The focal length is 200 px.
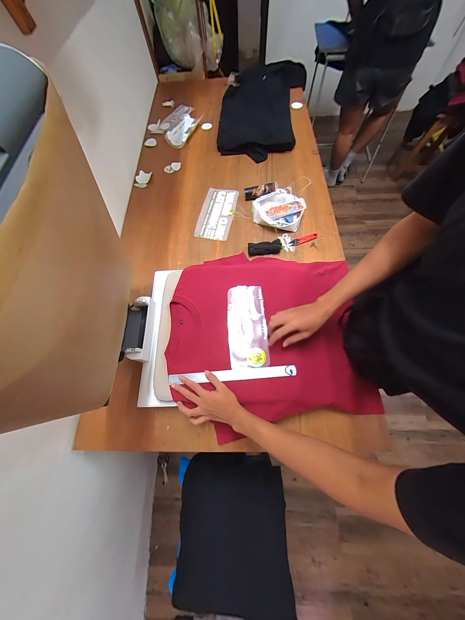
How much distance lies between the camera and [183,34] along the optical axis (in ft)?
3.67

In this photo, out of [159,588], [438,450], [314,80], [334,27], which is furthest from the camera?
[314,80]

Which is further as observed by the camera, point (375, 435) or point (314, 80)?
point (314, 80)

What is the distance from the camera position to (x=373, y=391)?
0.56m

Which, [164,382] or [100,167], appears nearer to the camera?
[164,382]

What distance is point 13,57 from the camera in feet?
0.76

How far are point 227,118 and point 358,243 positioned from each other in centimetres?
138.3

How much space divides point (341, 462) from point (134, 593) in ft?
5.06

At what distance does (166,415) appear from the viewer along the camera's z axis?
1.949 feet

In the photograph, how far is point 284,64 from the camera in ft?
4.06

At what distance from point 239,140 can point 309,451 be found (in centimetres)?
127.3

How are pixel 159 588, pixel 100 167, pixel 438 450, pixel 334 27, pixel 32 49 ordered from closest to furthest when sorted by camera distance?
1. pixel 32 49
2. pixel 100 167
3. pixel 159 588
4. pixel 438 450
5. pixel 334 27

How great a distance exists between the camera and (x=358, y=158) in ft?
6.92

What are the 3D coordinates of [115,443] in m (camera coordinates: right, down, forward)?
(-0.341, 0.389, 0.579)

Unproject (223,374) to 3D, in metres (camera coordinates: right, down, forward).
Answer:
(-0.023, 0.171, 0.524)

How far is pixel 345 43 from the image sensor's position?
1316 mm

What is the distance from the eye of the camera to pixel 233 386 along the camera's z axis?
51.9cm

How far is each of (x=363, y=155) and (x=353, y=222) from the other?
2.871ft

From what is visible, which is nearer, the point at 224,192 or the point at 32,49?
the point at 32,49

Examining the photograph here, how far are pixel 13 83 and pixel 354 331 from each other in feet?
2.52

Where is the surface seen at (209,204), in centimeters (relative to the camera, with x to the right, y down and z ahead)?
(-9.9, -45.8, 86.7)

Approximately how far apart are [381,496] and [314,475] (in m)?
0.09

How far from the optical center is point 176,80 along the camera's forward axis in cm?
124.8
